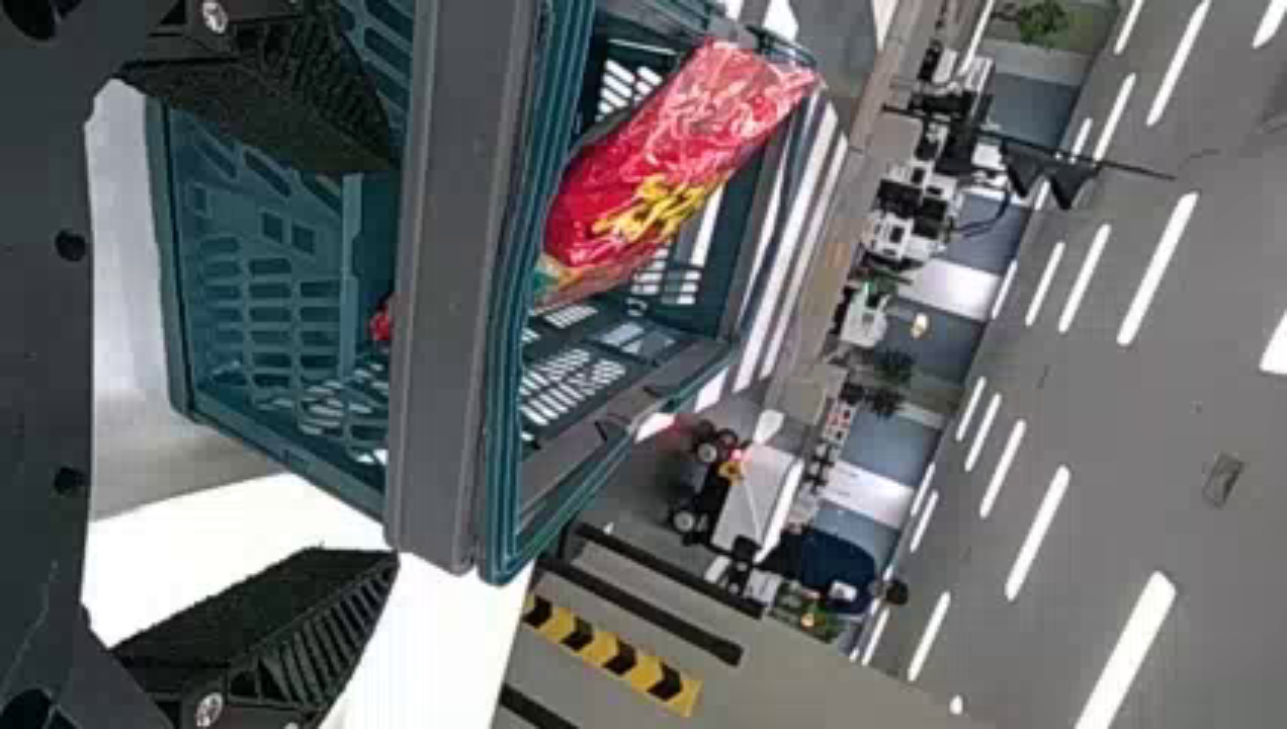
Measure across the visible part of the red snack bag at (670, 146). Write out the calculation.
Physical span ≈ 14.9 cm
Opposite edges: (538, 287), (757, 55)
Span in pixels = √((757 − 538)² + (287 − 55)²) = 319 px
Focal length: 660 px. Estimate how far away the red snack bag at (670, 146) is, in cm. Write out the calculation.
Depth = focal length × physical span / span in pixels = 660 × 14.9 / 319 = 30.8 cm
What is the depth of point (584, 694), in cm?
254.7
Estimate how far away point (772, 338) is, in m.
5.879
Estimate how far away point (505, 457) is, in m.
0.209
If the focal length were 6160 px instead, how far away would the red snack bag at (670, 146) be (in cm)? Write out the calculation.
Depth = focal length × physical span / span in pixels = 6160 × 14.9 / 319 = 287.7 cm
